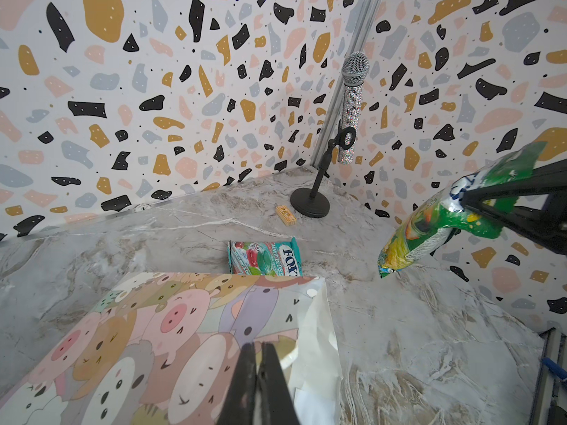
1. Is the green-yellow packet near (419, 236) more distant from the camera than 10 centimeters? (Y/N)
Y
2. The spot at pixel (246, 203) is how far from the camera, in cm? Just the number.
62.7
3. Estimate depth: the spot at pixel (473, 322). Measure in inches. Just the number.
21.0
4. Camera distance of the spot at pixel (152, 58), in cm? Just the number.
41.6
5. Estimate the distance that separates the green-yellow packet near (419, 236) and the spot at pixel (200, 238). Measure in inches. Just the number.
15.7
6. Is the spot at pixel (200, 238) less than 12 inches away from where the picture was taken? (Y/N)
N
